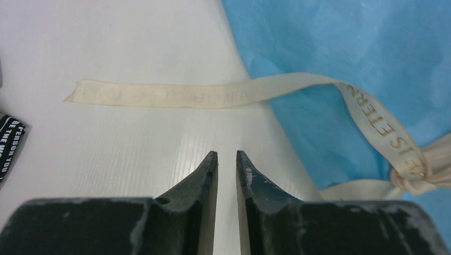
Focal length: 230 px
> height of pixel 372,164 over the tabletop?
3 centimeters
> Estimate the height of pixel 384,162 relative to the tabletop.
3 centimeters
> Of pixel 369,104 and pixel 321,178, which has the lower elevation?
pixel 321,178
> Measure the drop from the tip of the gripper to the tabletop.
8 centimeters
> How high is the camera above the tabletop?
23 centimeters
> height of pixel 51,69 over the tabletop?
0 centimeters
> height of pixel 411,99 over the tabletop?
2 centimeters
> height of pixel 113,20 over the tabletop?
0 centimeters
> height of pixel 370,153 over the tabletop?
3 centimeters
